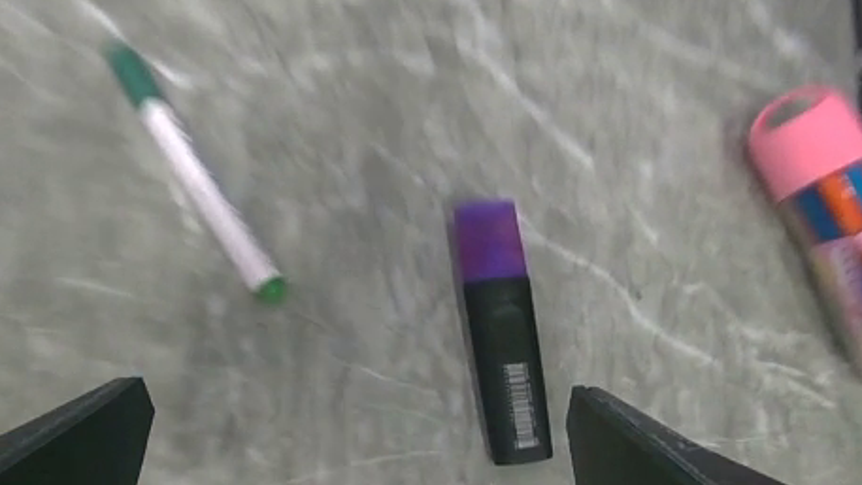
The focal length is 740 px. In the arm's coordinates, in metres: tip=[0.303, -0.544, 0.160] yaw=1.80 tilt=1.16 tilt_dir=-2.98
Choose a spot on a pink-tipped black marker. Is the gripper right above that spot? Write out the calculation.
Pink-tipped black marker: at (498, 312)
Spot straight below the gripper: (321, 455)
Offset right in the picture ≈ 0.068 m
Offset up in the picture ≈ 0.056 m
Picture right, in the arm's axes = (cos(yaw), sin(yaw)) = (cos(1.80), sin(1.80)) = (-0.227, 0.974)
Picture up, in the arm's axes = (-sin(yaw), cos(yaw)) = (-0.974, -0.227)
Move = offset right × picture right + offset up × picture up = 0.068 × (-0.227, 0.974) + 0.056 × (-0.974, -0.227) = (-0.070, 0.054) m
New position = tip + move = (0.303, -0.544) + (-0.070, 0.054) = (0.233, -0.490) m
Length of the move = √((-0.070)² + 0.054²) = 0.088 m
Lined up (within 0.02 m)? 0.088 ≥ 0.02, so no
